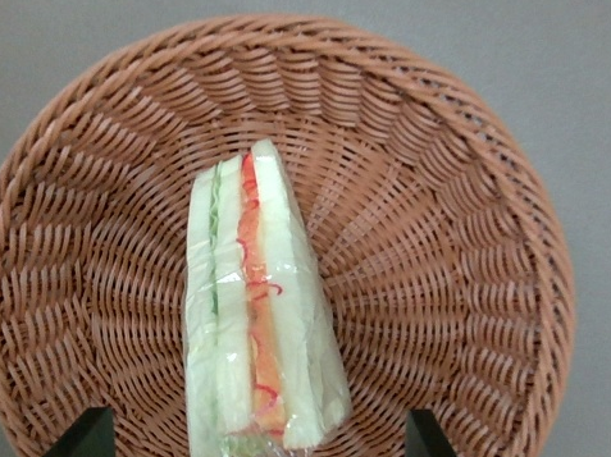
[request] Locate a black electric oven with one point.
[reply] I don't see any black electric oven in this image.
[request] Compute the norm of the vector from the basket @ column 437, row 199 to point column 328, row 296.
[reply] Close to 0.079 m.
